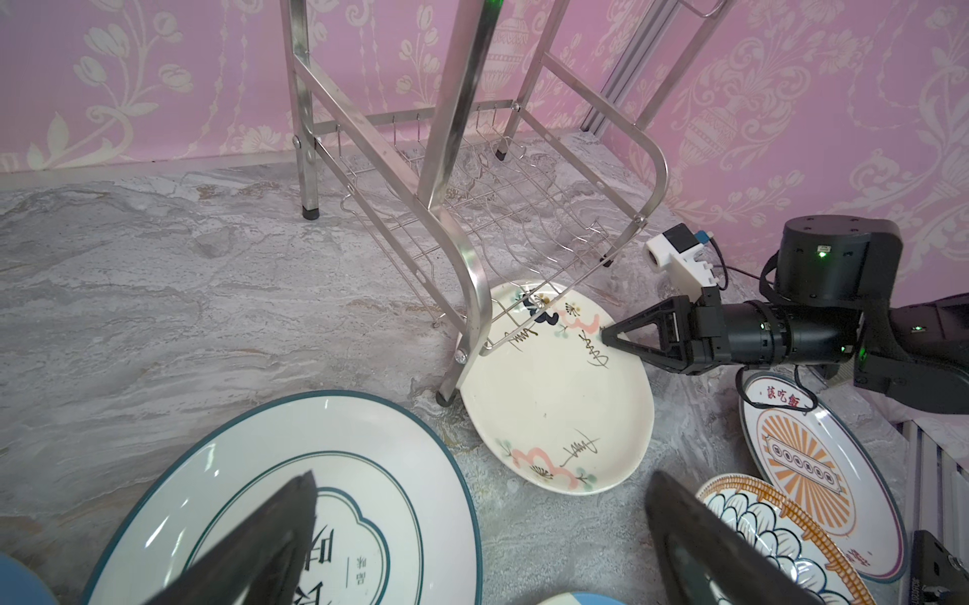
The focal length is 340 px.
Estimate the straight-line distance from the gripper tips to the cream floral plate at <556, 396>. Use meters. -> About 0.256 metres from the cream floral plate at <556, 396>.
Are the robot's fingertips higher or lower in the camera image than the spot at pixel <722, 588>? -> The robot's fingertips are higher in the camera image.
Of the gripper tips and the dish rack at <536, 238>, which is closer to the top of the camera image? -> The dish rack at <536, 238> is closer to the top edge than the gripper tips.
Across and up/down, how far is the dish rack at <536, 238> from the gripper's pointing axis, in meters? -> The in-plane displacement from the gripper axis to the dish rack at <536, 238> amounts to 0.082 metres to the right and 0.054 metres down.
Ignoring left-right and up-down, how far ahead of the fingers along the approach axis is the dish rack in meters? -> It's 0.389 metres.
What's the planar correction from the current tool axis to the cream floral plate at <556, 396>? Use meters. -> To line the gripper up with the cream floral plate at <556, 396> in its own frame, it should move 0.078 metres to the right and 0.144 metres down.
